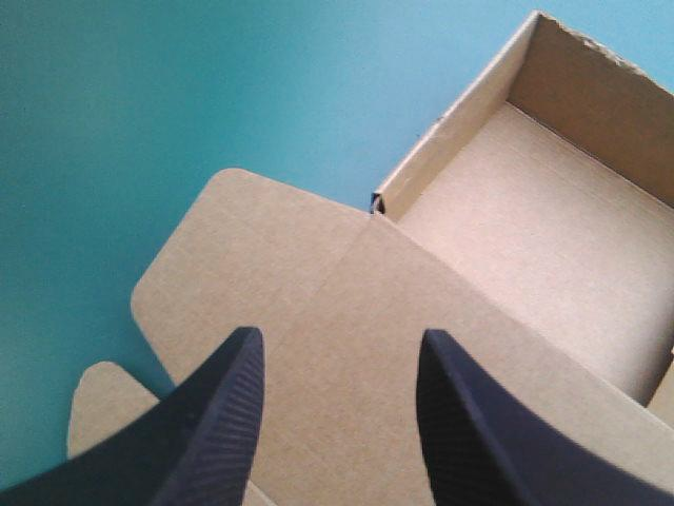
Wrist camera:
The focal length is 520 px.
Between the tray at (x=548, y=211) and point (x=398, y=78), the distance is 0.171m.
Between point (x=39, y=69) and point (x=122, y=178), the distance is 0.130m.
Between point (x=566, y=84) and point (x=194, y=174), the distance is 0.299m.
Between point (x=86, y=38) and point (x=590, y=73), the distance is 0.413m.
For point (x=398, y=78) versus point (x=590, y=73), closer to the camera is point (x=590, y=73).
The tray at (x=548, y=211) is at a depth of 0.427m.
